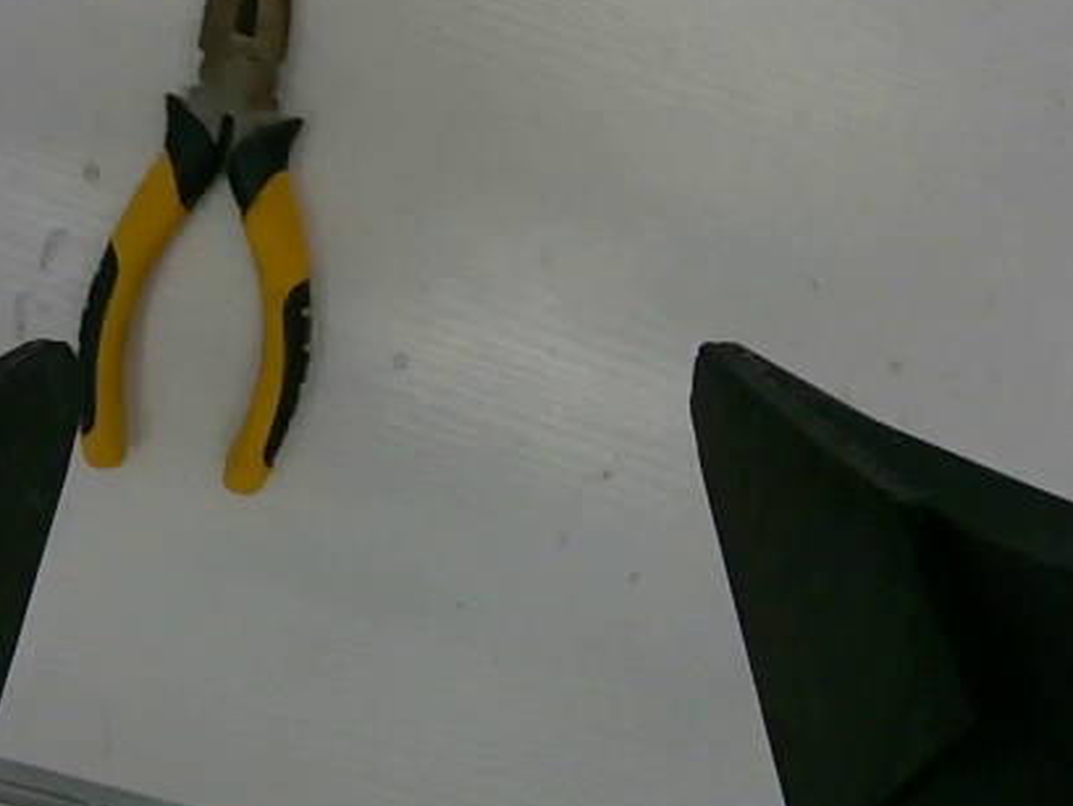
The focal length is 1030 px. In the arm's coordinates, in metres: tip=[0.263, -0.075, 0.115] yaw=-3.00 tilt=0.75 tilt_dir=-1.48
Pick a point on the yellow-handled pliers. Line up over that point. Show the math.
Yellow-handled pliers: pixel (279, 248)
Going straight down, the gripper lands at: (380, 252)
Offset right in the image ~ -0.024 m
Offset up in the image ~ 0.003 m
Image right, in the arm's axes = (cos(yaw), sin(yaw)) = (cos(-3.00), sin(-3.00)) = (-0.990, -0.141)
Image up, in the arm's axes = (-sin(yaw), cos(yaw)) = (0.141, -0.990)
Move = offset right * image right + offset up * image up = -0.024 * (-0.990, -0.141) + 0.003 * (0.141, -0.990) = (0.024, 0.000) m
Target = tip + move = (0.263, -0.075) + (0.024, 0.000) = (0.287, -0.075) m
Distance to move = sqrt(0.024**2 + 0.000**2) = 0.024 m
Already lined up (within 0.02 m)? 0.024 >= 0.02, so no
